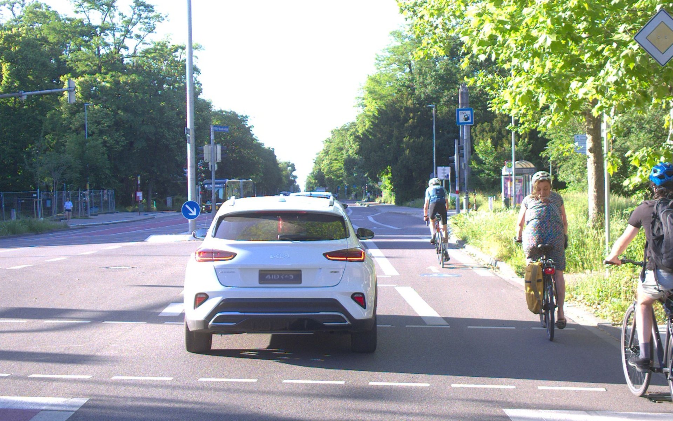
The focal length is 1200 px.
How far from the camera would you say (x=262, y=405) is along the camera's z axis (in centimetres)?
872

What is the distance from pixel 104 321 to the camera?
1420 centimetres

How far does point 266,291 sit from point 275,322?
28 cm

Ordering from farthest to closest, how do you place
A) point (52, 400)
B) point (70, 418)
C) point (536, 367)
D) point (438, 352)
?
point (438, 352)
point (536, 367)
point (52, 400)
point (70, 418)

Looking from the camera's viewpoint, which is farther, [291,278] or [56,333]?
[56,333]

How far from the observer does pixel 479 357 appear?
1145cm

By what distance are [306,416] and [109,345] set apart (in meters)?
4.32

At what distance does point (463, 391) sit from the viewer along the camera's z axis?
31.3 feet

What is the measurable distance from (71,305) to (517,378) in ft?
25.4

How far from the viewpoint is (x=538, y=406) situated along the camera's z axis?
351 inches

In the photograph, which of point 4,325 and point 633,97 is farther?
point 633,97

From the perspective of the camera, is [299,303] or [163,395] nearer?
[163,395]

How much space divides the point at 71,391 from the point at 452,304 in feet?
25.8

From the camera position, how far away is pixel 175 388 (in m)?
9.48

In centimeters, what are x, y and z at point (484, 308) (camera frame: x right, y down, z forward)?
(199, 134, 1589)

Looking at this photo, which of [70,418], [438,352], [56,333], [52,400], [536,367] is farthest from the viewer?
[56,333]

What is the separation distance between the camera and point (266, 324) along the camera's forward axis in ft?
33.7

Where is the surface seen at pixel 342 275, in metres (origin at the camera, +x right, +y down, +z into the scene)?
(0.07, 0.59, 10.41)

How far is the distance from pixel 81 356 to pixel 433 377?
3390 mm

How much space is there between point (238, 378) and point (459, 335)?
3.61 meters

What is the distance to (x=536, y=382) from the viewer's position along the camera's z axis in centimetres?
999

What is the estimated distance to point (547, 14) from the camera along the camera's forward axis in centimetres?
1440

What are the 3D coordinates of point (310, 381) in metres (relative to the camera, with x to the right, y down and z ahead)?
(-0.20, 1.44, 9.94)
